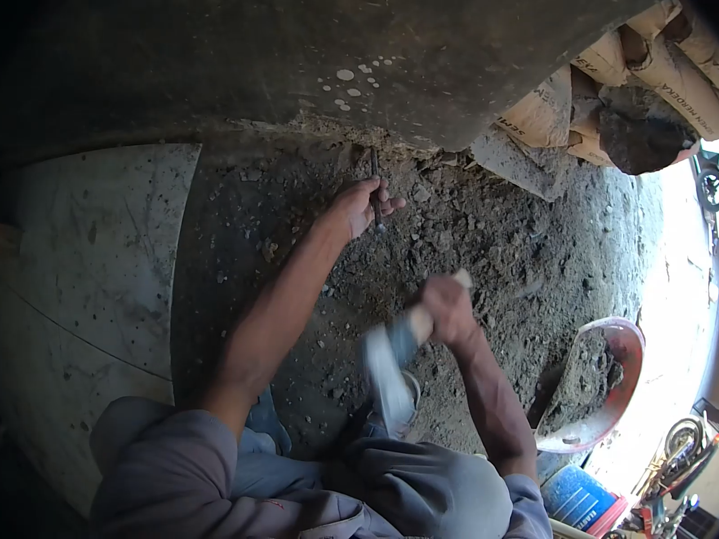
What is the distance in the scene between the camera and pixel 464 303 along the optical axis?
35.5cm

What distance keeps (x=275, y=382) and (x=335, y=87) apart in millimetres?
541

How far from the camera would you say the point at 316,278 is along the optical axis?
0.35 metres

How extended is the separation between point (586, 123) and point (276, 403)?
0.90 m

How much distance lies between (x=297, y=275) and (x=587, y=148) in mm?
689

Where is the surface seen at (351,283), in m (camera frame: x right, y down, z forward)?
(-0.015, 0.027, 0.533)

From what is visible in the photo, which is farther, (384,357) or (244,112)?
(244,112)

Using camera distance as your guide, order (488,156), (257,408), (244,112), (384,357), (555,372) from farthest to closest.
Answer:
(555,372), (257,408), (488,156), (244,112), (384,357)

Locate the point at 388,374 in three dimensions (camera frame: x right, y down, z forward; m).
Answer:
(0.030, 0.107, 0.268)

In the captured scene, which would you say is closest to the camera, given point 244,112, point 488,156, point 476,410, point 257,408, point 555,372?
point 244,112

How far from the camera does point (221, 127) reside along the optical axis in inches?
14.24

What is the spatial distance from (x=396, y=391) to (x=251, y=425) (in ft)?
1.13

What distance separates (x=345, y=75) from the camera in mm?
220

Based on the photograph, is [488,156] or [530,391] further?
[530,391]

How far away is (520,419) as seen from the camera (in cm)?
30.9

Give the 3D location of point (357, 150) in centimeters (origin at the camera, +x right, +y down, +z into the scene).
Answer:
(-0.6, -23.5, 50.8)

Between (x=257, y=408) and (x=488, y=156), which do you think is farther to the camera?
(x=257, y=408)

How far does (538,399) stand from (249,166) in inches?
36.71

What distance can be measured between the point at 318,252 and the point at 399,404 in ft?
0.69

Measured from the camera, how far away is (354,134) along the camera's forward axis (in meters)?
0.36

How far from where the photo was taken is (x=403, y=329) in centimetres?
30.1

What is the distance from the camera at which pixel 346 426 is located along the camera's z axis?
1.751ft

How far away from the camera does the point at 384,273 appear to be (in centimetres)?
54.0
